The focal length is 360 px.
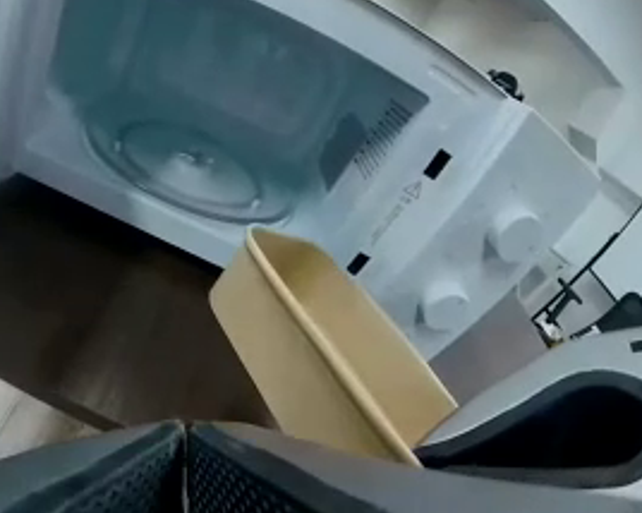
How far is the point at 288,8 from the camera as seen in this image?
0.665ft

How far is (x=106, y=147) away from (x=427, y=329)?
0.338 metres

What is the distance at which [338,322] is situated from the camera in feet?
0.863

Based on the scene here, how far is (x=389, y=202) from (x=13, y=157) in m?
0.319

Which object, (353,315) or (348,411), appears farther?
(353,315)

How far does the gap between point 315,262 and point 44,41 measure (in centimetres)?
26.9

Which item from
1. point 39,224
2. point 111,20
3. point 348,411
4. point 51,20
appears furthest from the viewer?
point 111,20

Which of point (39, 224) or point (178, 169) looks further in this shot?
point (178, 169)

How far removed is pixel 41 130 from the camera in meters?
0.242

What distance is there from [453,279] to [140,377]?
244 mm

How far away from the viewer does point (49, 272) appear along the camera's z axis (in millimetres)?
221

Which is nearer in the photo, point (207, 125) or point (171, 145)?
point (171, 145)

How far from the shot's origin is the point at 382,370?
24.8 cm

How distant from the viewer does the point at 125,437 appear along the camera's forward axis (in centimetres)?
8.6

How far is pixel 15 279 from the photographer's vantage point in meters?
0.197

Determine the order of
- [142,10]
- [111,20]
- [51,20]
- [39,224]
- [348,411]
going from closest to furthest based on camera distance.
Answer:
[348,411] < [51,20] < [39,224] < [111,20] < [142,10]

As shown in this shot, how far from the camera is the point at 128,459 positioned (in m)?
0.076

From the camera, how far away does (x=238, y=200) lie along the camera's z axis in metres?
0.367

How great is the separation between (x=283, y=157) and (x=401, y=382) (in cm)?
36.6

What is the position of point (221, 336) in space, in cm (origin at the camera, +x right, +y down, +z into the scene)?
(-7.8, 6.7, 28.6)

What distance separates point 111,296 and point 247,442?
206 millimetres

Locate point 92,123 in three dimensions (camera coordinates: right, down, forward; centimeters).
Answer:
(-22.4, -14.0, 30.0)

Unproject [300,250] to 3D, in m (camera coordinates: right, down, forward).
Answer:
(-0.014, -0.004, 0.258)
